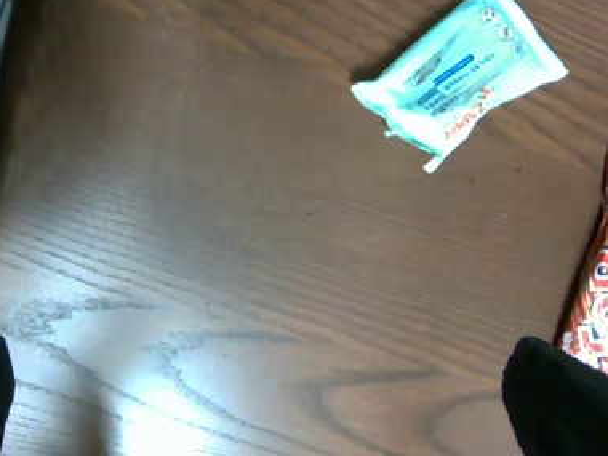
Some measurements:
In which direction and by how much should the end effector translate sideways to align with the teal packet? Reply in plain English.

Something like 14.9 centimetres to the right.

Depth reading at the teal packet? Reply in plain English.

Around 34.1 centimetres.

